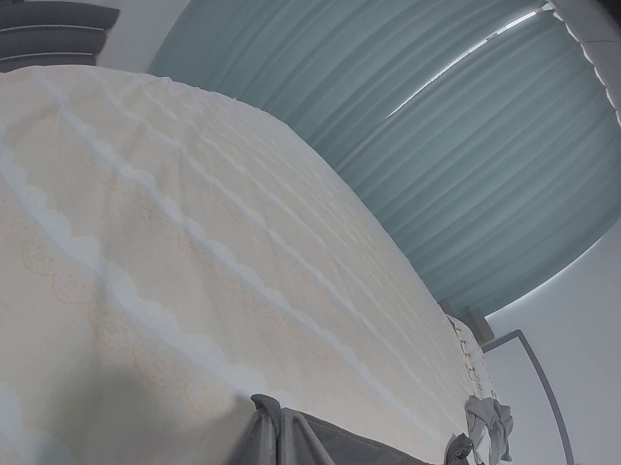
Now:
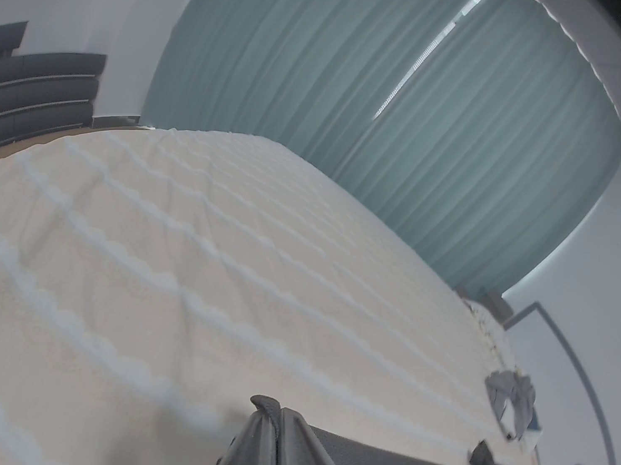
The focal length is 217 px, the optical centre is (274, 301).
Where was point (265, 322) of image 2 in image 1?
[236, 334]
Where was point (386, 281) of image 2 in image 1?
[385, 288]
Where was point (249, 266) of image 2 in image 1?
[225, 244]
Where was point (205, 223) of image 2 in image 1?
[174, 178]
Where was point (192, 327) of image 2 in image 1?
[109, 336]
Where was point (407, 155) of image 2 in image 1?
[416, 161]
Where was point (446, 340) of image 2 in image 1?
[436, 360]
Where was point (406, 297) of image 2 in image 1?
[403, 308]
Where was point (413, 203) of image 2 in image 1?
[413, 210]
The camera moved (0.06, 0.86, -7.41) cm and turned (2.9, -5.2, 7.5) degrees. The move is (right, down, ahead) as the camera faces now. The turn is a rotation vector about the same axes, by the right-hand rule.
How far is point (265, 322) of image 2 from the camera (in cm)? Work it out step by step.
Match in image 1: (236, 334)
Lens distortion: small
With the camera's turn undone = (236, 334) rotated by (-2.9, 5.2, -7.5) degrees = (261, 348)
Shift in y = 348 − 322 = 26 px
Pixels from centre = 348 − 301 = 47 px
Depth = (focal length × move down − pixels from centre × move ahead) / shift = (217 × 0.86 − 47 × (-7.41)) / 26 = (186.62 − (-348.27)) / 26 = 534.89 / 26 = 20.6 cm
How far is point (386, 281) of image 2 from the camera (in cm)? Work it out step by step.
Match in image 1: (385, 288)
Lens distortion: too large to triangulate
Estimated depth ≈ 45.5 cm
